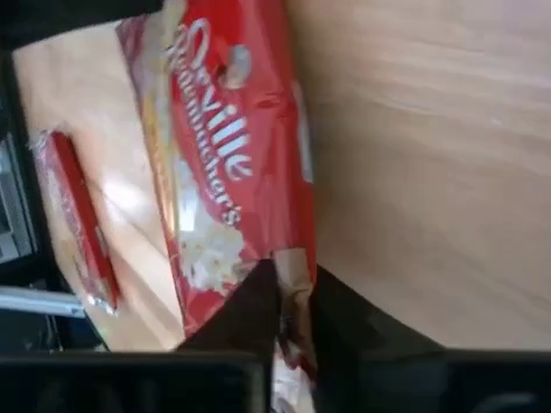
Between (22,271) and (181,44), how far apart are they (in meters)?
0.504

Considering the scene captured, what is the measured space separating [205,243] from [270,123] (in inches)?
2.19

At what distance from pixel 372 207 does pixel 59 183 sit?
302mm

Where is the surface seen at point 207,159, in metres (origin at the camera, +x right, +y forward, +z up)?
(-0.024, 0.132, 0.016)

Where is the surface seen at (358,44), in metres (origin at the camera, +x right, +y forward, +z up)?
(0.022, 0.102, 0.043)

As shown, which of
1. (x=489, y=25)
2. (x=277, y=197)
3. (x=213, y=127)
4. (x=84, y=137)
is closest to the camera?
(x=489, y=25)

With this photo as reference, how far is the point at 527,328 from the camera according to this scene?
0.092 m

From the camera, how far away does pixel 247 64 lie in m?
0.114

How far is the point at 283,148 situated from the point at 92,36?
187 mm

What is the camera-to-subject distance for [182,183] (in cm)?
14.6

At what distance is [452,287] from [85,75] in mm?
253

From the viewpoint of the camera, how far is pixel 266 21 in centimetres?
10.8

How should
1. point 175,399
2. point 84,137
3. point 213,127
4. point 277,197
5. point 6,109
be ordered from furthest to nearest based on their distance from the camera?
point 6,109, point 84,137, point 213,127, point 277,197, point 175,399

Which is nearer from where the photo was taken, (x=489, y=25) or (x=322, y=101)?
(x=489, y=25)

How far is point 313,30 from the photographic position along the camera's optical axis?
111 millimetres

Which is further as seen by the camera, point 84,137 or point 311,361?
point 84,137

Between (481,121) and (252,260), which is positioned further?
(252,260)

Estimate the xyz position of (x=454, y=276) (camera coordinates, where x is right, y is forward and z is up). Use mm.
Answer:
(46, 101, -18)

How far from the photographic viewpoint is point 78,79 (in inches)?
10.24

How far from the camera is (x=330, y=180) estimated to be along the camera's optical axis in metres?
0.121

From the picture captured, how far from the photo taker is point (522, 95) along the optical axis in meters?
0.081

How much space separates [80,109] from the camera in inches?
10.76

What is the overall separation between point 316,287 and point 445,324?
45 mm
